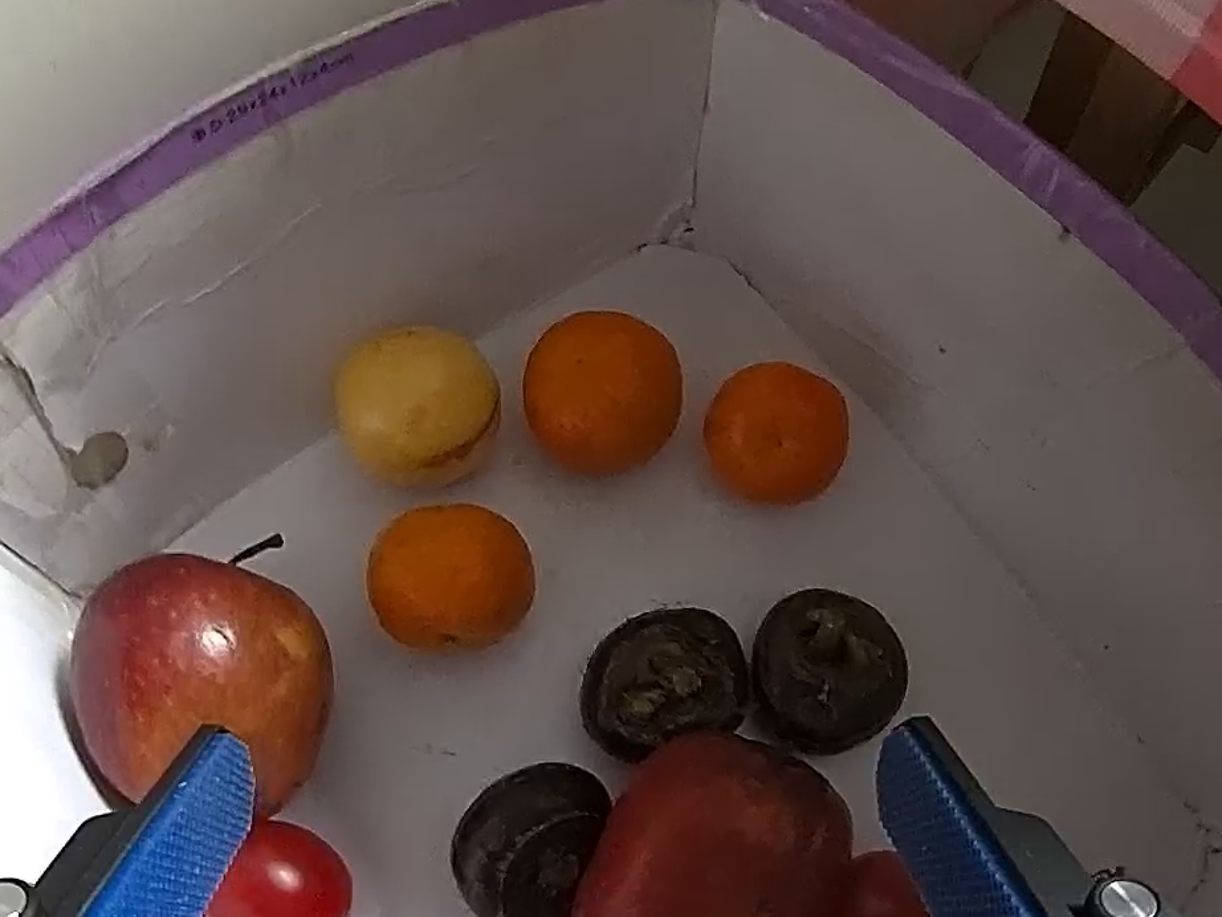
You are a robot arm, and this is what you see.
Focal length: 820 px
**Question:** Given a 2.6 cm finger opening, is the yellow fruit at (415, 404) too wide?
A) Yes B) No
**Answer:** A

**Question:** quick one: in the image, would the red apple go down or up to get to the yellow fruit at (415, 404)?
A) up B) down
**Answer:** A

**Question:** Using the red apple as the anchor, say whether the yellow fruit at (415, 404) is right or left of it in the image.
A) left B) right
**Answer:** B

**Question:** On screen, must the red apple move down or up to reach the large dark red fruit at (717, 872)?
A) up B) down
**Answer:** B

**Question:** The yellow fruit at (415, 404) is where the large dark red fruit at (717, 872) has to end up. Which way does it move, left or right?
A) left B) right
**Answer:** A

